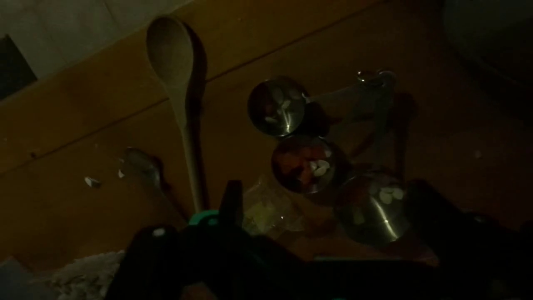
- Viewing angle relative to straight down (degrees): 24
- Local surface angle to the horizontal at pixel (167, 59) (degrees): 12
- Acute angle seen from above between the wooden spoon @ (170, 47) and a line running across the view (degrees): 80
